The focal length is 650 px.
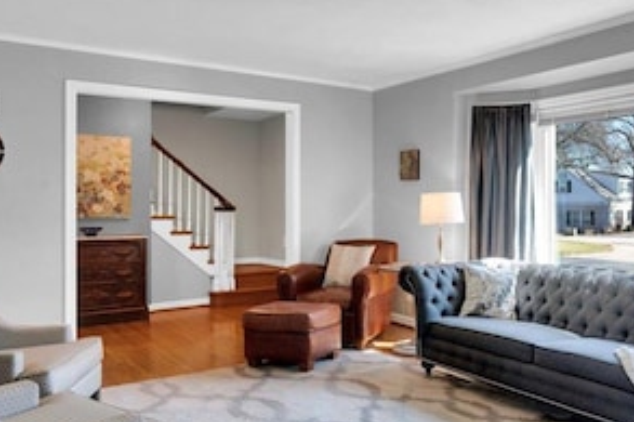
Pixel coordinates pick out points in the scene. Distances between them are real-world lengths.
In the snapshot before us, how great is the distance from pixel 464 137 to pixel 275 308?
228cm

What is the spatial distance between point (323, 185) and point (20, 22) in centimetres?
292

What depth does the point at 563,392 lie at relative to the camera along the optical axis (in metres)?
3.42

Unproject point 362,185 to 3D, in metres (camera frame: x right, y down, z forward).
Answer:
(0.51, -0.28, 6.83)

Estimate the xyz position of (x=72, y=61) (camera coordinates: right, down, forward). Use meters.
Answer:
(-1.88, -1.19, 5.49)

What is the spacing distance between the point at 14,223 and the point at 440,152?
3.51 metres

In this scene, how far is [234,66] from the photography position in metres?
6.02

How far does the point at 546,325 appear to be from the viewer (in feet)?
13.5

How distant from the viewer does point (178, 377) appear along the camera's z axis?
15.9 feet

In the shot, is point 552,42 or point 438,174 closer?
point 552,42

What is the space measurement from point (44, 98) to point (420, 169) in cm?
321

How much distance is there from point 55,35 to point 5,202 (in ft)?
4.26

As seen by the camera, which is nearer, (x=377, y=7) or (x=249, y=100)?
(x=377, y=7)

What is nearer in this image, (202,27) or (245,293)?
(202,27)

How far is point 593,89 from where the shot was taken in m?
4.84

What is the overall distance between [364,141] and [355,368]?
2.79 m

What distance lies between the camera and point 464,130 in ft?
19.0

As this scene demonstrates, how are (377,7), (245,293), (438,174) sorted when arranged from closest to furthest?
(377,7), (438,174), (245,293)

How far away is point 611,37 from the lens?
4.18m

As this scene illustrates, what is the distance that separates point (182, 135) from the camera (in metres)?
9.38

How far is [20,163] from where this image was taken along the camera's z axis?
17.5 ft

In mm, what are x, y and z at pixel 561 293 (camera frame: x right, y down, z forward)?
(1630, 546, 4104)

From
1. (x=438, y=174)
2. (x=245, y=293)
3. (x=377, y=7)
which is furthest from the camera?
(x=245, y=293)
